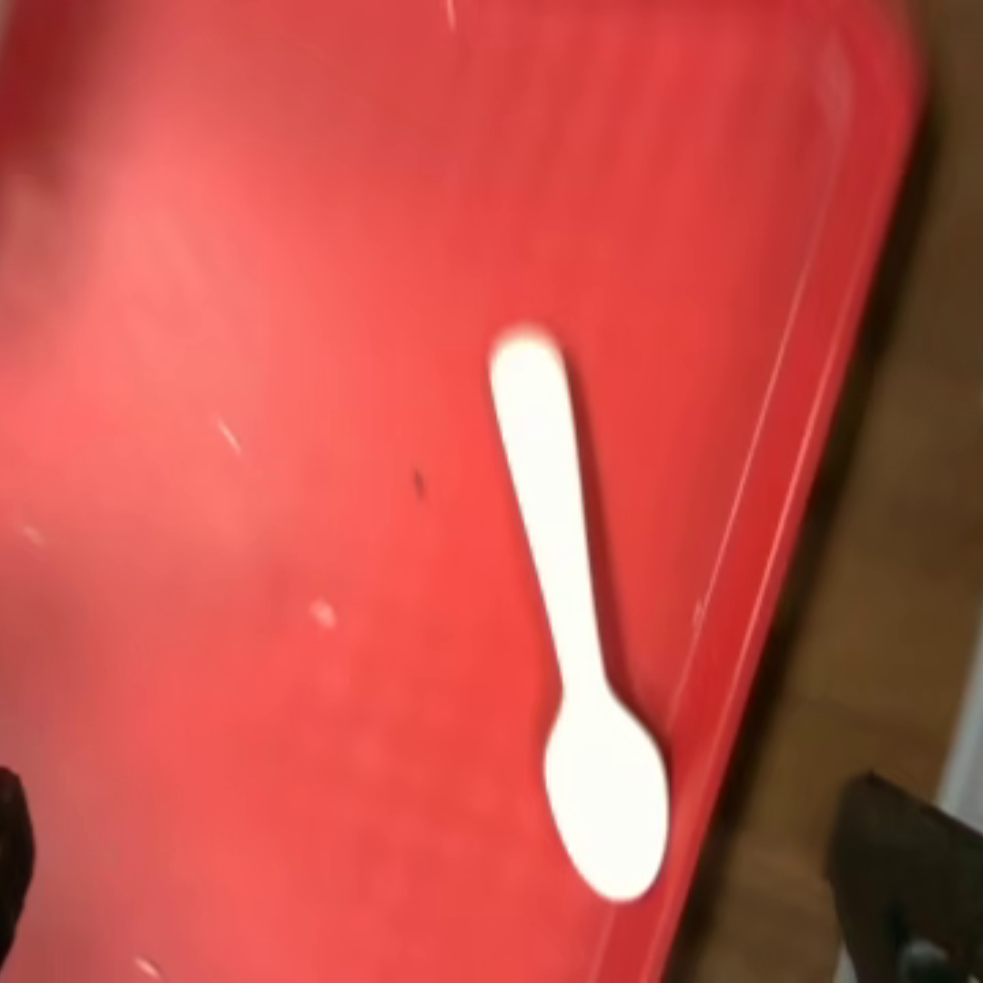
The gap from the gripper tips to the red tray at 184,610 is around twenty-one centimetres.
